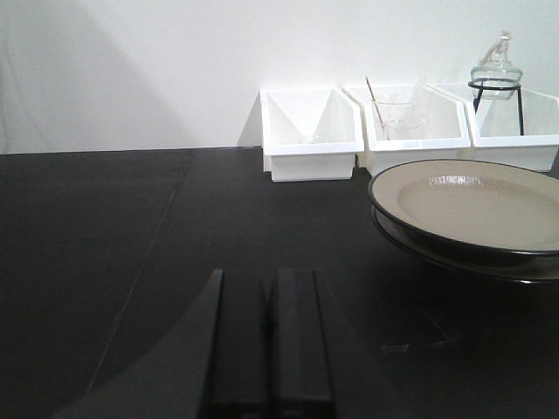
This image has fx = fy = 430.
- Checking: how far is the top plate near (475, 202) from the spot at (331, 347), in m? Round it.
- 0.46 m
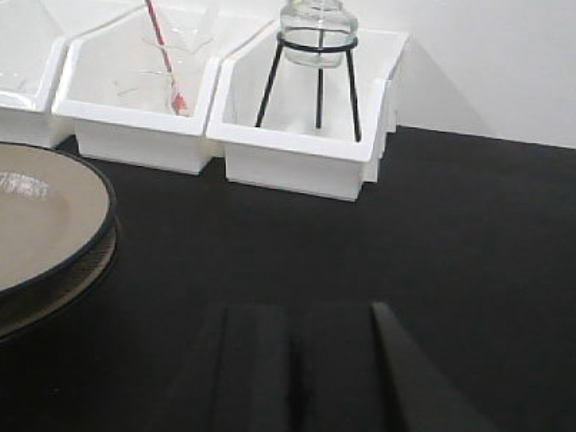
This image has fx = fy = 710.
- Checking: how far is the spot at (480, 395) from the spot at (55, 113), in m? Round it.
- 0.46 m
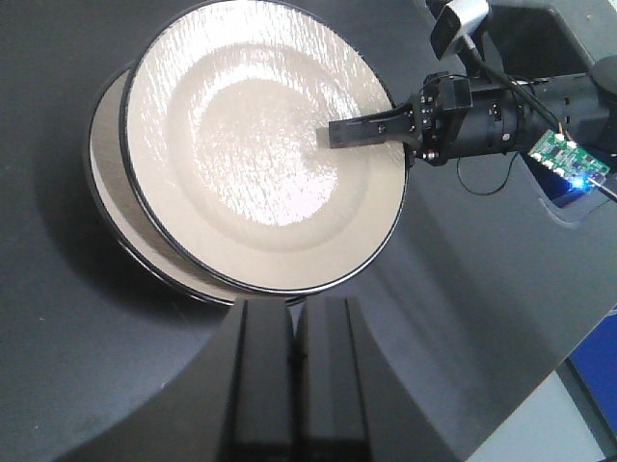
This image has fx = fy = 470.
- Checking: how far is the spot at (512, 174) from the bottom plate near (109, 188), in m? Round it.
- 0.55 m
